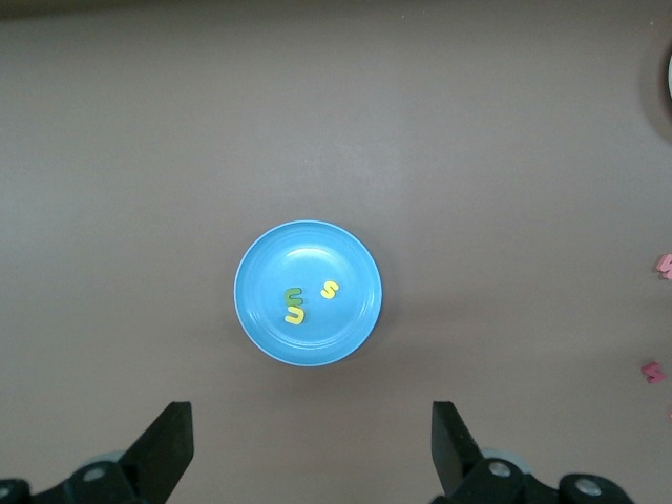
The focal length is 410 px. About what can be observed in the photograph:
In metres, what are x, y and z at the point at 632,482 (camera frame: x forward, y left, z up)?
(0.577, -0.419, -0.322)

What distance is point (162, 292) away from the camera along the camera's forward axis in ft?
1.889

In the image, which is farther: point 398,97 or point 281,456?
point 281,456

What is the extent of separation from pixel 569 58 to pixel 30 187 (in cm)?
76.3

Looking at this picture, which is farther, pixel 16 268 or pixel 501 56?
pixel 16 268

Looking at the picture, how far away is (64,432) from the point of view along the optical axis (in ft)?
1.950

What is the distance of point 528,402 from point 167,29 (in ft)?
2.365

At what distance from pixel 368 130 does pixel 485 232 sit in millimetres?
213

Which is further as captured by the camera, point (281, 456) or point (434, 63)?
point (281, 456)

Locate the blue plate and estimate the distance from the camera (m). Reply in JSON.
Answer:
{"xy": [309, 247], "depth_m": 0.559}

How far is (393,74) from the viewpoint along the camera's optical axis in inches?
21.50

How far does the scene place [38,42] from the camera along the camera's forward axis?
55.6cm

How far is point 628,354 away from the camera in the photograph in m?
0.565

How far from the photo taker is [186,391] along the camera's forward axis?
585 mm

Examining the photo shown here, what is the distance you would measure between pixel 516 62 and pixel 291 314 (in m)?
0.456

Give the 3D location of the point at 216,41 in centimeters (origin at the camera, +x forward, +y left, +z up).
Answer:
(54.9, 16.7, 29.3)

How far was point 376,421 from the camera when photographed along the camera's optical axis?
580 millimetres

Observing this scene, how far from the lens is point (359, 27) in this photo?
1.781ft
